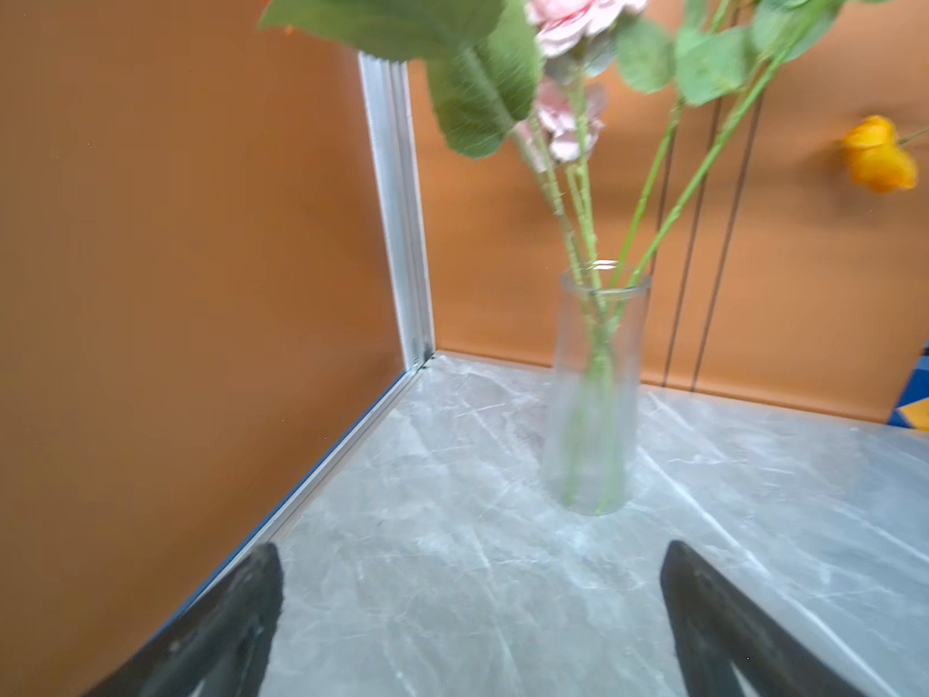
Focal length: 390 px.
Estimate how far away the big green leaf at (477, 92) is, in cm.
19.7
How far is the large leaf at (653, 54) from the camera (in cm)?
25.3
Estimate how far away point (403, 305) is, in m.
0.609
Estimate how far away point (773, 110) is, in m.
0.382
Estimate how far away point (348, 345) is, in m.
0.505
